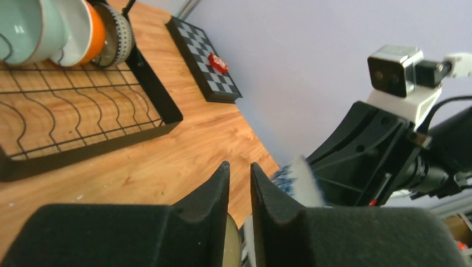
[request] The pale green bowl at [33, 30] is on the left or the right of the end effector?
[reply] left
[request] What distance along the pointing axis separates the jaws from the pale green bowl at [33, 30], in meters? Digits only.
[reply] 0.223
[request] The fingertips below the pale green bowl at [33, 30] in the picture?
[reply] yes
